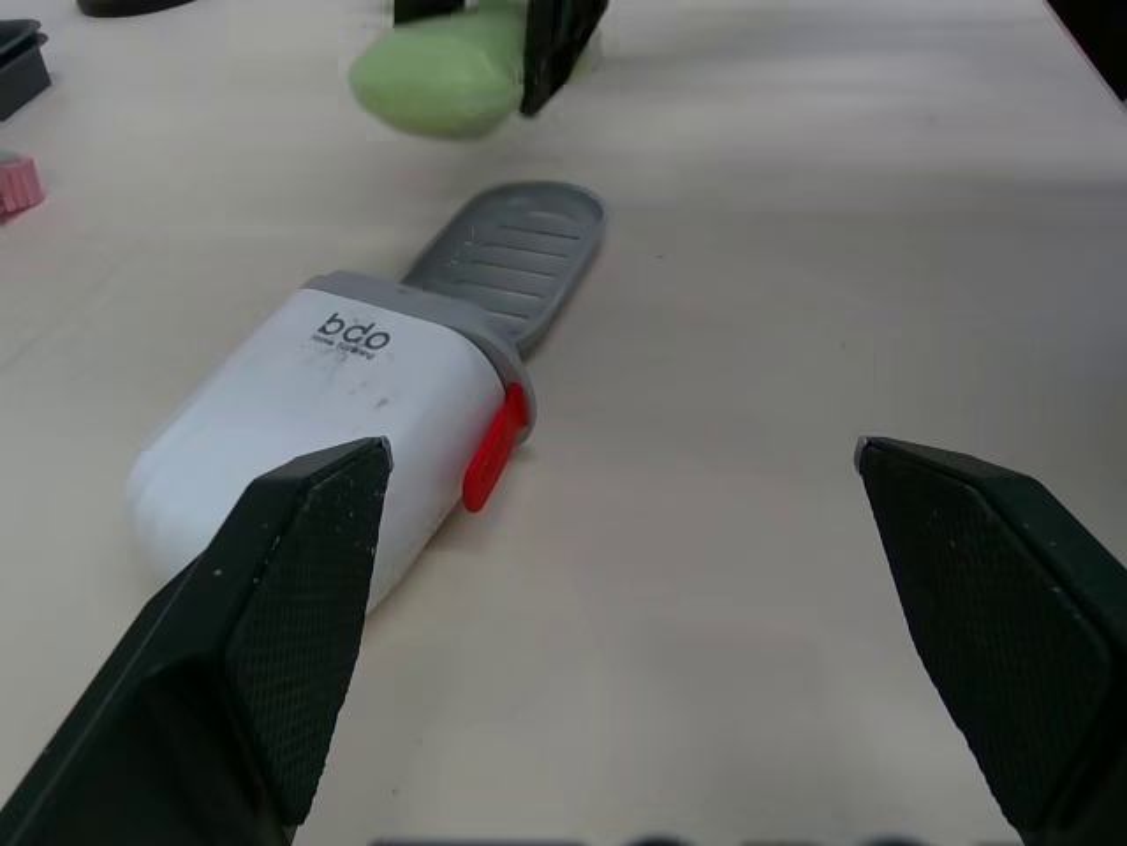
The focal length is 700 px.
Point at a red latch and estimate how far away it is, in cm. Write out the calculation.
Position in the image: (499, 441)
Edges: (467, 508), (523, 392)
Span in pixels = sqrt((523 - 467)^2 + (508 - 392)^2) = 129 px
True span: about 3.1 cm
Distance = focal length * true span / span in pixels = 700 * 3.1 / 129 = 16.8 cm
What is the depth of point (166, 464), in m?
0.15
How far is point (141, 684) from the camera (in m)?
0.06
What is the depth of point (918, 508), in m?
0.09
